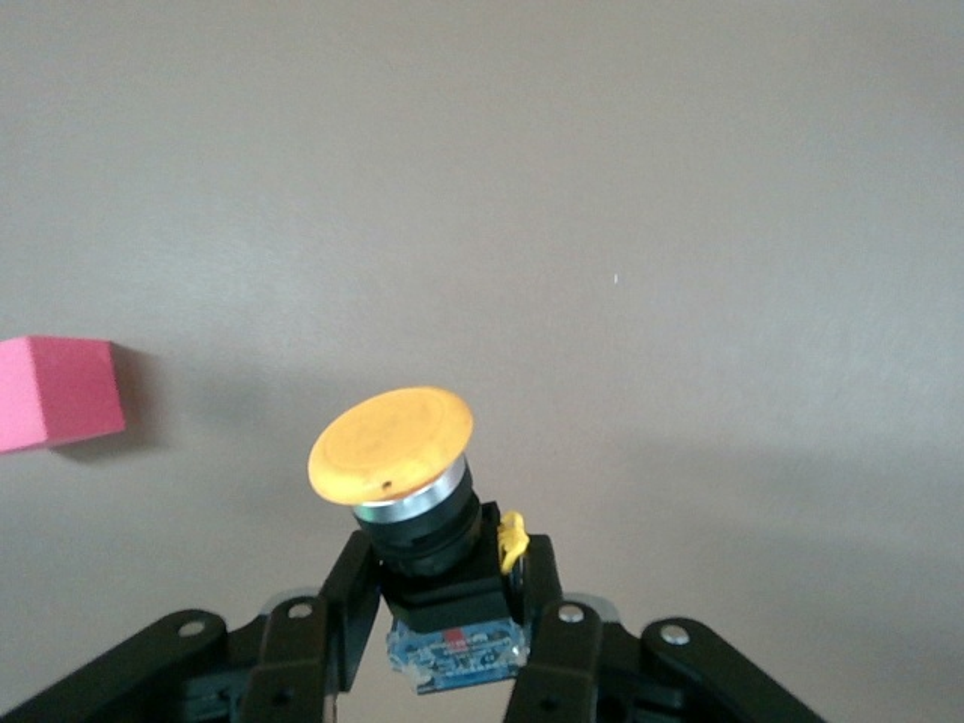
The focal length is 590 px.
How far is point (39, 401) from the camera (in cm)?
31.1
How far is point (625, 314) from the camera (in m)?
0.333
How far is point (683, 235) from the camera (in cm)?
32.9
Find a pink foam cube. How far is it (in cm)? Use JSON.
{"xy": [57, 383], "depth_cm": 32.4}
